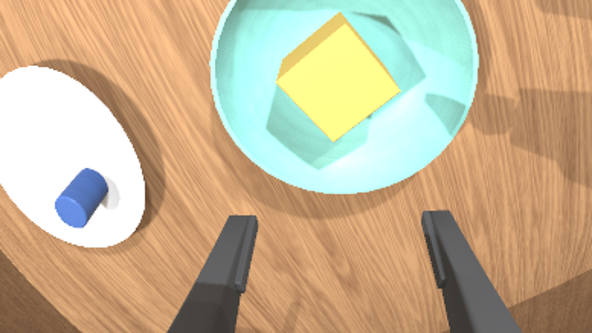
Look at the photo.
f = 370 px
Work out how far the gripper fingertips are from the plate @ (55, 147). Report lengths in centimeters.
29.1 centimeters
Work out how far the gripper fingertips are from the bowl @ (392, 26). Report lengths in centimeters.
16.6 centimeters
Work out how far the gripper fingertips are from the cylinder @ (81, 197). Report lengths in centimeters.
24.4 centimeters
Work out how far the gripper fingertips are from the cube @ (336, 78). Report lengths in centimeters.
10.9 centimeters
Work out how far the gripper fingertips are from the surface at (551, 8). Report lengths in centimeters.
23.9 centimeters
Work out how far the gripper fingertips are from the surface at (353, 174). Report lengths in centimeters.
15.4 centimeters
